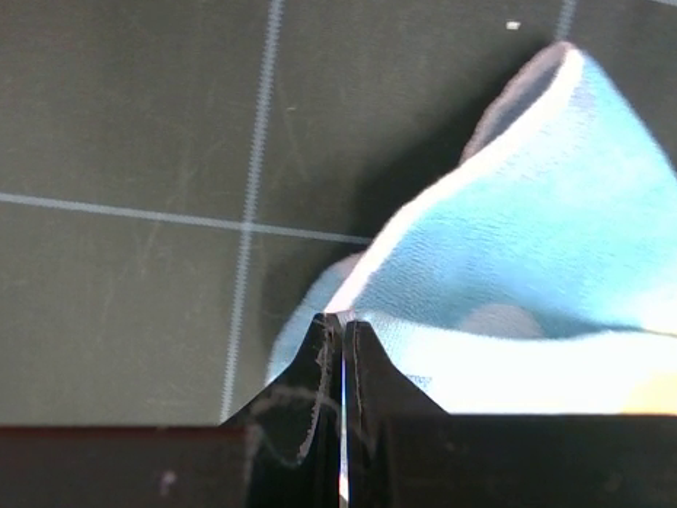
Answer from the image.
Operator: What is the distance between the camera and the spot at (270,111) in cm?
Robot: ~20.6 centimetres
Operator: How far from the camera would you say the spot at (532,125) is in cm?
Robot: ~18.9 centimetres
Operator: Let me know the depth of the spot at (645,265). Measure in cm.
Robot: ~21.2 centimetres
Operator: For this image, determine the depth of the spot at (647,261). Measure in cm.
Robot: ~21.2 centimetres
Operator: How far from the camera would you say the spot at (470,106) is in cm?
Robot: ~21.4 centimetres
Operator: Estimate how far the spot at (270,111) lies from the spot at (645,265) in the physical scene. Measure in cm.
Robot: ~15.2 centimetres
Operator: Report the depth value at the spot at (606,54). Measure in cm.
Robot: ~21.3 centimetres
